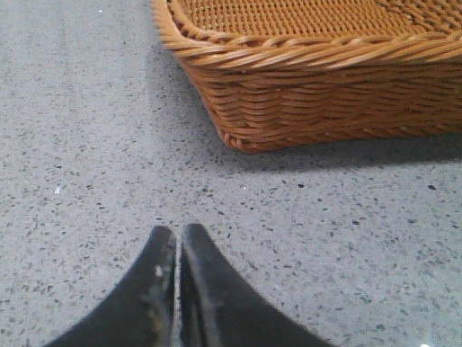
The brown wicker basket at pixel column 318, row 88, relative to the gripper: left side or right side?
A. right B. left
A.
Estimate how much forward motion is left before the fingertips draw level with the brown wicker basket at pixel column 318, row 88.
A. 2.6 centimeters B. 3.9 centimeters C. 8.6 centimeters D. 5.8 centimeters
C.
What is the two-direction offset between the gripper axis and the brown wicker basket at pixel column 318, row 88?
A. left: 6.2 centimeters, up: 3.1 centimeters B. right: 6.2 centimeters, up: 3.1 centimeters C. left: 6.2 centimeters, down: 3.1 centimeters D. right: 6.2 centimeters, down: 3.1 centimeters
B.
